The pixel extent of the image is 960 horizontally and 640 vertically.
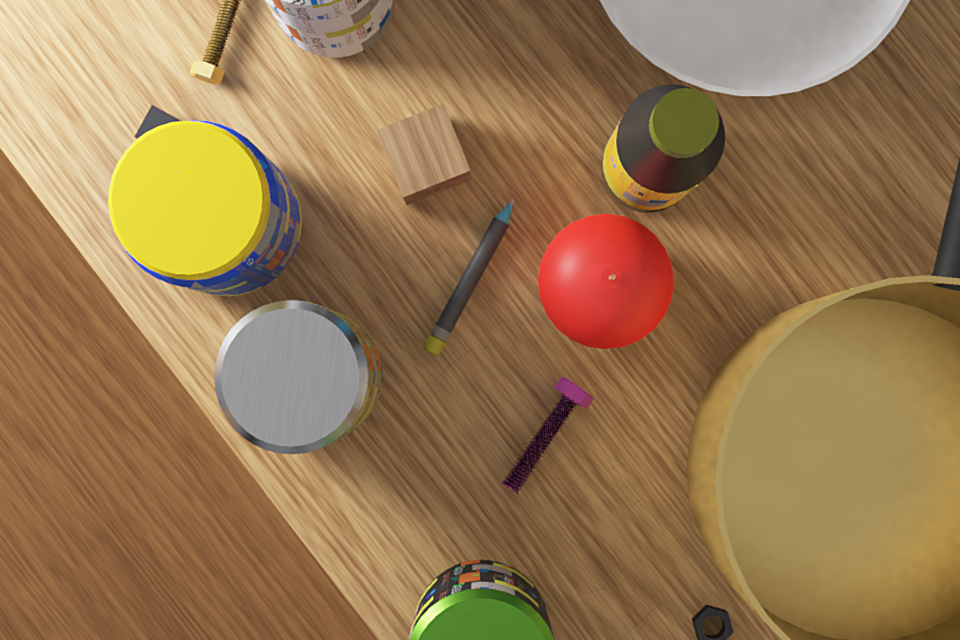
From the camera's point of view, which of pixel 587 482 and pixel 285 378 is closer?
pixel 285 378

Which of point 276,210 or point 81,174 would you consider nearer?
point 276,210

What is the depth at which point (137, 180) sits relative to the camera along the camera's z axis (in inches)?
27.07

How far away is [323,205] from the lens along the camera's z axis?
803mm

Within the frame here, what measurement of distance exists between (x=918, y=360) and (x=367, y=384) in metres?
0.313

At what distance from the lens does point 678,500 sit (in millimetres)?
798

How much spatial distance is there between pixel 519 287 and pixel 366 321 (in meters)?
0.087

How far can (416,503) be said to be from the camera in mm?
798

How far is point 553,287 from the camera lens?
29.45 inches

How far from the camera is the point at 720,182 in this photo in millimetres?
804

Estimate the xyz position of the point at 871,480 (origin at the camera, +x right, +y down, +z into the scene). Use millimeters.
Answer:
(215, 88, 795)

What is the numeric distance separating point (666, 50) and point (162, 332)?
1.040 ft

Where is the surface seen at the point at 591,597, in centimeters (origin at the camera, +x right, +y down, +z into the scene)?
(6.1, 15.3, 79.7)

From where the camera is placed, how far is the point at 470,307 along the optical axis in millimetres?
802

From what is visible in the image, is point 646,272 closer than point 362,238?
Yes

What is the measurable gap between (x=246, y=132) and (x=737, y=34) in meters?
0.278

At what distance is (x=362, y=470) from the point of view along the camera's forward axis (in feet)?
2.621
